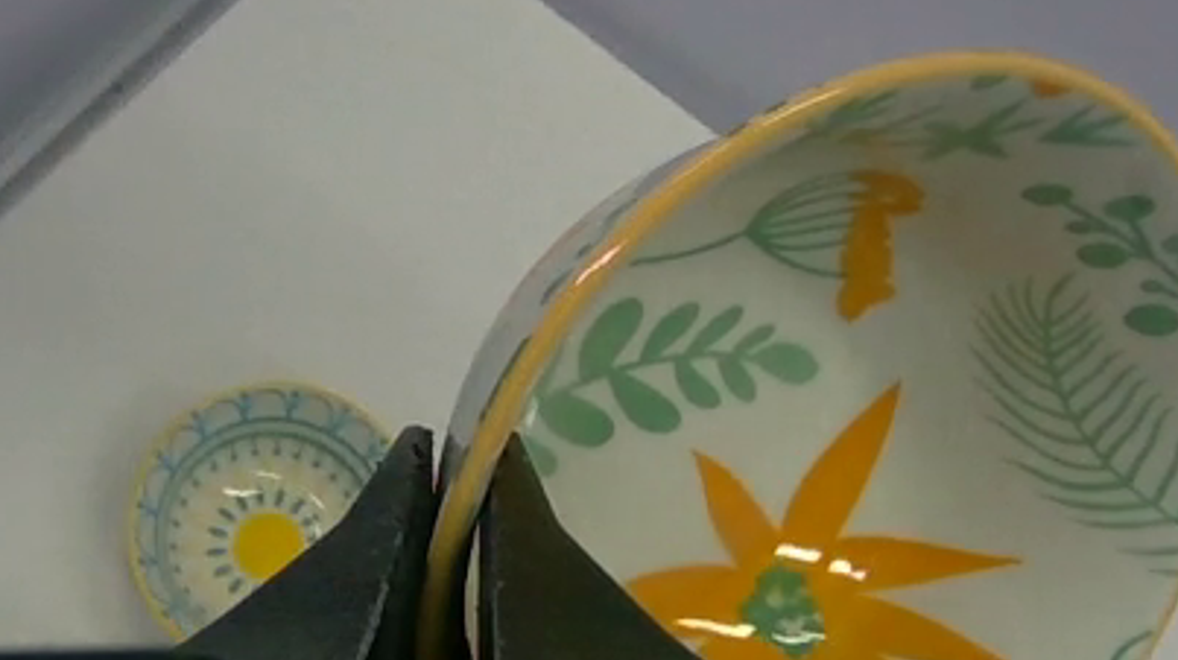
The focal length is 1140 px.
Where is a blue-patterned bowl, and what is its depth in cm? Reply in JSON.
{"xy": [267, 462], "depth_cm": 50.9}
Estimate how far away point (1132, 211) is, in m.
0.153
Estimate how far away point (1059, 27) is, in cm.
57.4
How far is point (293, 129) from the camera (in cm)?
60.6
